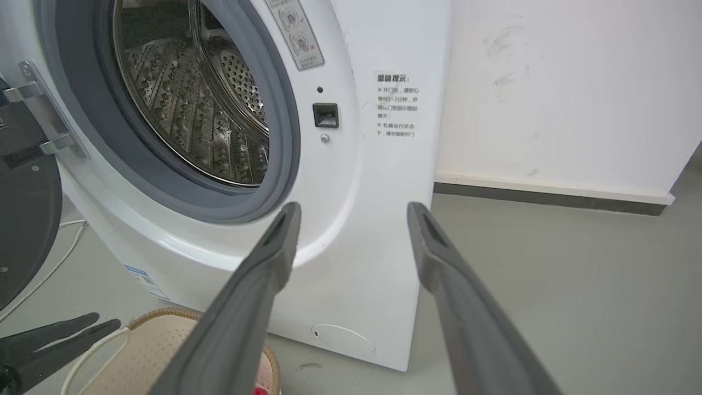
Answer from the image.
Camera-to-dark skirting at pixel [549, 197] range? 811 millimeters
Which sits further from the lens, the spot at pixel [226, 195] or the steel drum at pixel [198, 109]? the steel drum at pixel [198, 109]
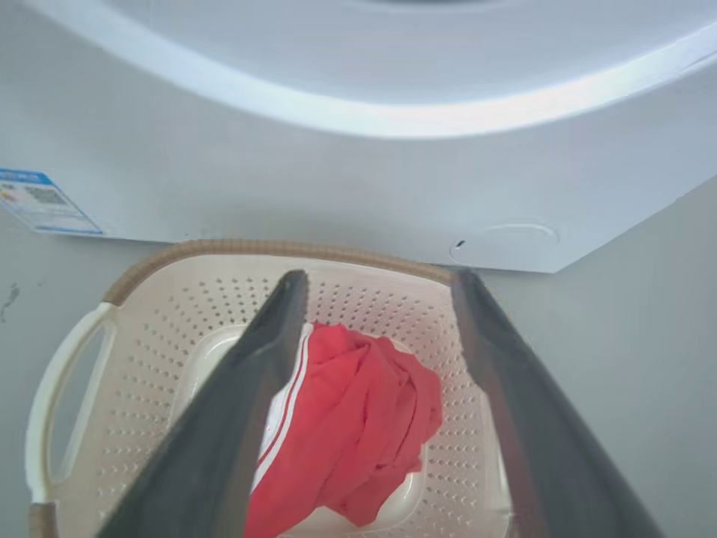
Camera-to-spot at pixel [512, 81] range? 227 millimeters
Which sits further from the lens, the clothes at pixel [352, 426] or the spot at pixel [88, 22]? the clothes at pixel [352, 426]
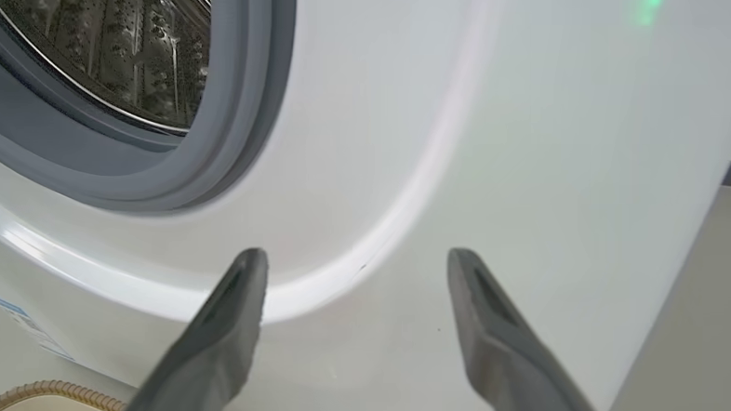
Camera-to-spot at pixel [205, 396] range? 73 millimeters
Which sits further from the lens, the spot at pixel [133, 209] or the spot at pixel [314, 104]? the spot at pixel [133, 209]
